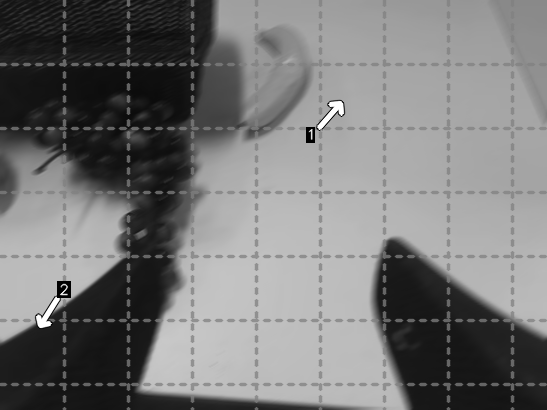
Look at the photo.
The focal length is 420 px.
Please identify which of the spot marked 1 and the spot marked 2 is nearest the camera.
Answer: The spot marked 2
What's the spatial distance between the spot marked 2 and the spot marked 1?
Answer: About 436 mm
